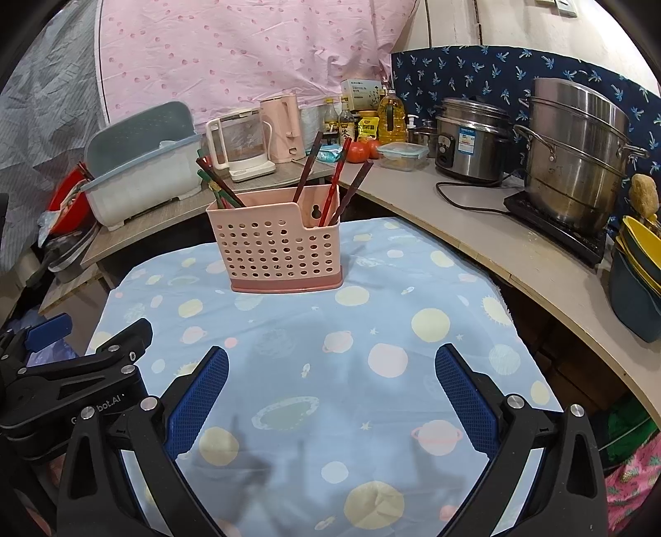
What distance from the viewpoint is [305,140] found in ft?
3.206

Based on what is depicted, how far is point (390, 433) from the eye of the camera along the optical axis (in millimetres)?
216

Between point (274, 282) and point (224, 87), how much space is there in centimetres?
82.9

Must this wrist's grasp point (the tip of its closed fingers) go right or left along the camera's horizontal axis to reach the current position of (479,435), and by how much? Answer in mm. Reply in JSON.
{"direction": "right", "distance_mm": 45}

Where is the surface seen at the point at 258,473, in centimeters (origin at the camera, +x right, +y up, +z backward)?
(-7.1, -18.8, -18.6)

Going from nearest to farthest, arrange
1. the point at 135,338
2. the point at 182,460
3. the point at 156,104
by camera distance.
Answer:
the point at 135,338 < the point at 182,460 < the point at 156,104

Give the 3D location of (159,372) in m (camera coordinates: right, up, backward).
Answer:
(-0.237, -0.129, -0.275)

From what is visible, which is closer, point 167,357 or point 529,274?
point 167,357

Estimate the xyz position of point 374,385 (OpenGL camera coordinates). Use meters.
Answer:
(0.046, -0.117, -0.262)

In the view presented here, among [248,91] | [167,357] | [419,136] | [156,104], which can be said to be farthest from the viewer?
[419,136]

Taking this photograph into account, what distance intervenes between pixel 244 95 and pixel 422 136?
709mm

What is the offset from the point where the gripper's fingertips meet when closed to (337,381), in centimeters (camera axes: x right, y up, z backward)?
(0.5, -7.8, -14.0)

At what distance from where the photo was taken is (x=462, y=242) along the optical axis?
1.376ft

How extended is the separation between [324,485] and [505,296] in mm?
427

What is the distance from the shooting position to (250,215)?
1.035 feet

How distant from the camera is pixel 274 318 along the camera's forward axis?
351mm

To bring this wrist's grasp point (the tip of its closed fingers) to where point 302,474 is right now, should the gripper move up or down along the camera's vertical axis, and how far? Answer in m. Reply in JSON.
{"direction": "down", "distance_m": 0.147}

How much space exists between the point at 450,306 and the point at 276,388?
0.255 metres

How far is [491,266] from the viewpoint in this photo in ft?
1.229

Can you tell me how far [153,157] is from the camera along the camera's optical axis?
0.502 meters

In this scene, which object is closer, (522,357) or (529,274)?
(522,357)

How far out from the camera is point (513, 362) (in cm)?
25.3

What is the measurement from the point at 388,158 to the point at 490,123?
13.82 inches

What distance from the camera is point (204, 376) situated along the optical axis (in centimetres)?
8.0

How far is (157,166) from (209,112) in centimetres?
36.0

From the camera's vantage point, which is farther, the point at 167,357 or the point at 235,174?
the point at 235,174

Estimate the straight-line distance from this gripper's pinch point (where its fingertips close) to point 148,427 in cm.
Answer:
9.6
